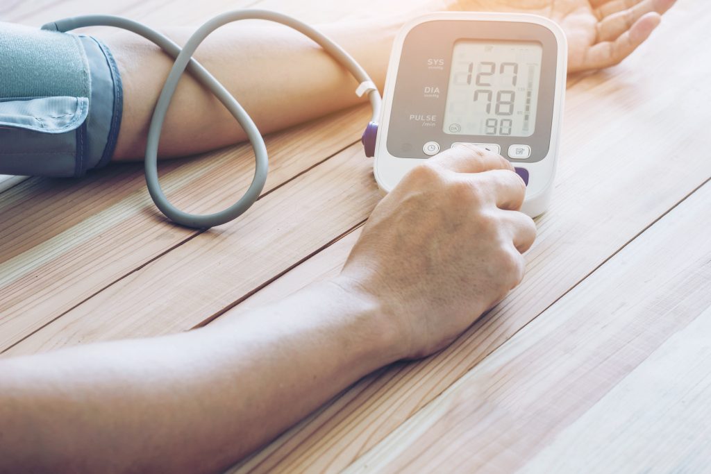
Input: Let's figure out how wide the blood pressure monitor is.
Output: It's about 11.3 cm across.
